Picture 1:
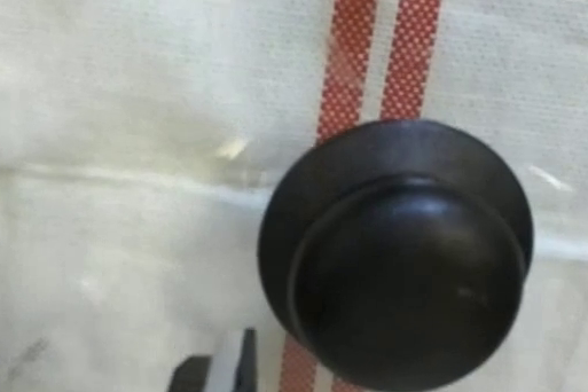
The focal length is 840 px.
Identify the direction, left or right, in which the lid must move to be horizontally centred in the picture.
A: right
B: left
A
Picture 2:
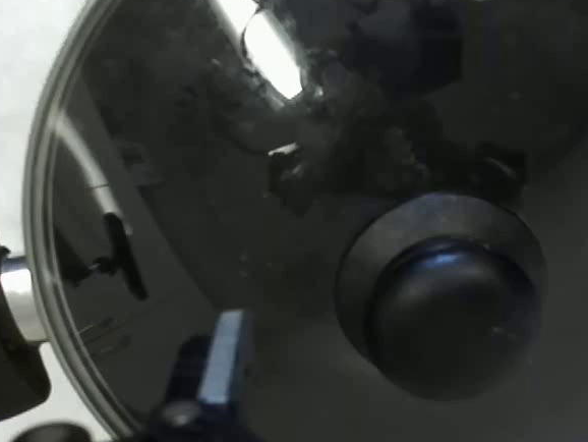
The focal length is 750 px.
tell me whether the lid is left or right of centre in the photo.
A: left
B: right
B
